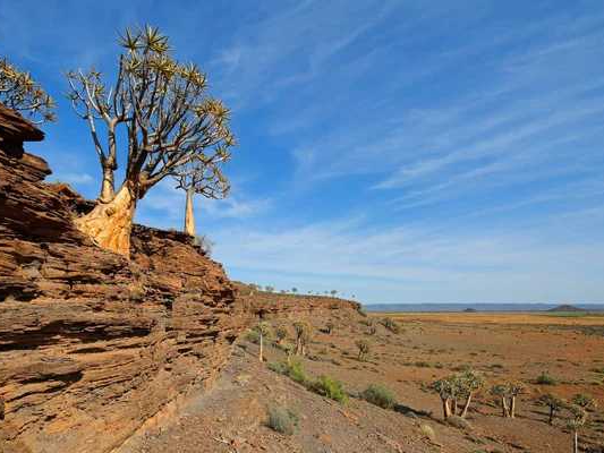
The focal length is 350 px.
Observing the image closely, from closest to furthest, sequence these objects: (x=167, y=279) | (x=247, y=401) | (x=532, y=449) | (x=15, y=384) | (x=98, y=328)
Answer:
(x=15, y=384) < (x=98, y=328) < (x=167, y=279) < (x=247, y=401) < (x=532, y=449)

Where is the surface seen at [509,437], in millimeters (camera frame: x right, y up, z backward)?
(13125, -13433, -22731)

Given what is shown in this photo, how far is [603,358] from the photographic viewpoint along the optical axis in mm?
52275

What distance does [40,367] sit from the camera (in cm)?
613

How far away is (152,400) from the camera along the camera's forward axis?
9.35 metres

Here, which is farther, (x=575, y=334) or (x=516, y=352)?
(x=575, y=334)

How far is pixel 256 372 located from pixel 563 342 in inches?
2923

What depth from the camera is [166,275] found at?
11.4m

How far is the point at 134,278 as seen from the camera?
9004 mm

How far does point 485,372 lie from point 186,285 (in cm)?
4293

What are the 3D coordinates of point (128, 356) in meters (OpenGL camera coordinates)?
(-4.14, -3.09, -8.19)

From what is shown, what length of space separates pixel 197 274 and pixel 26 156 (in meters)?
7.61

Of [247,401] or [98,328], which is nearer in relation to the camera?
[98,328]

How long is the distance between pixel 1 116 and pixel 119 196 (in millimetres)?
4483

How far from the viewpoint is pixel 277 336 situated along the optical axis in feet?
151

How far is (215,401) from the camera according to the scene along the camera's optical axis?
12.8m

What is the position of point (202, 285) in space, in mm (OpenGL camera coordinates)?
(-3789, -2250, -13099)

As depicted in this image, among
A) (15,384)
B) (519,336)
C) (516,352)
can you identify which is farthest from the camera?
(519,336)

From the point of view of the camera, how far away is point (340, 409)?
19303 mm

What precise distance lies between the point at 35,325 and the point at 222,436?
6.81m

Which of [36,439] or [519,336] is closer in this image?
[36,439]

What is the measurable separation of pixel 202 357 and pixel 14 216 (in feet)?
28.6

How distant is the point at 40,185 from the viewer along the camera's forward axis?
639 cm
